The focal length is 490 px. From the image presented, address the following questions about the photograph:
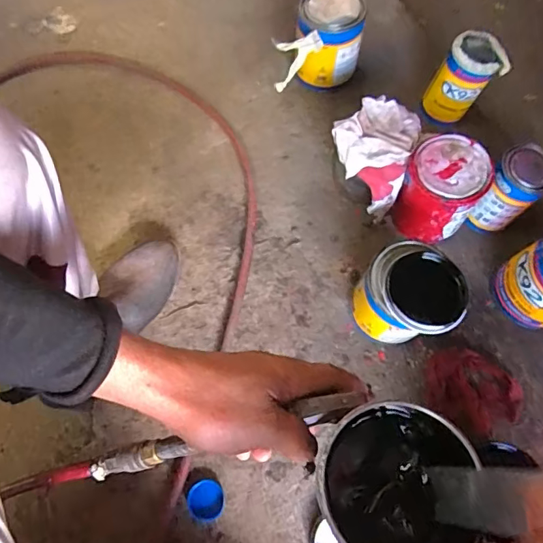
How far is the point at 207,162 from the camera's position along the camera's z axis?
2.606ft

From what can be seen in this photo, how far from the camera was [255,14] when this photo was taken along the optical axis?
3.068ft

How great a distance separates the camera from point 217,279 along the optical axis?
723mm

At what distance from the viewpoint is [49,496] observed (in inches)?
25.52

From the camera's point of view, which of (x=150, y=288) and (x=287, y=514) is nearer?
(x=287, y=514)

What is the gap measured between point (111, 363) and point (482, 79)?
69.0cm

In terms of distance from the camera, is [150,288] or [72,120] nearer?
[150,288]

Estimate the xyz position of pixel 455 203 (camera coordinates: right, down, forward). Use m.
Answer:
(0.235, -0.087, 0.631)

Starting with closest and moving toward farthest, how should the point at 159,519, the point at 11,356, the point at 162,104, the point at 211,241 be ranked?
the point at 11,356, the point at 159,519, the point at 211,241, the point at 162,104

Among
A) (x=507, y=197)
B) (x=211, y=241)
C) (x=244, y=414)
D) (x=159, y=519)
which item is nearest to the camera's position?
(x=244, y=414)

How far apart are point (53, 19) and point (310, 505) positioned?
926mm

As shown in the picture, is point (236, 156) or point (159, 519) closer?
point (159, 519)

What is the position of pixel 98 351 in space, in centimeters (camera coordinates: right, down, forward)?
(-9.4, 4.3, 26.5)

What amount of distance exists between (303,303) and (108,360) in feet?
1.54

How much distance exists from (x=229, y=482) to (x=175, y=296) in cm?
26.0

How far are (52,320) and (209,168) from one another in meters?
0.57

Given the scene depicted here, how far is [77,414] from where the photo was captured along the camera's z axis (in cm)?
66.4

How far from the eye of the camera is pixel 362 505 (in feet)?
0.91

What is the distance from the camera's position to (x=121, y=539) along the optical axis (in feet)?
1.99

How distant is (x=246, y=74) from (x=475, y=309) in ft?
1.78

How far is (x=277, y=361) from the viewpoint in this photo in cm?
32.0

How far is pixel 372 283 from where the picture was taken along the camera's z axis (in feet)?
1.91

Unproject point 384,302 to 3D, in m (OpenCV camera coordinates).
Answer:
(0.131, 0.035, 0.578)
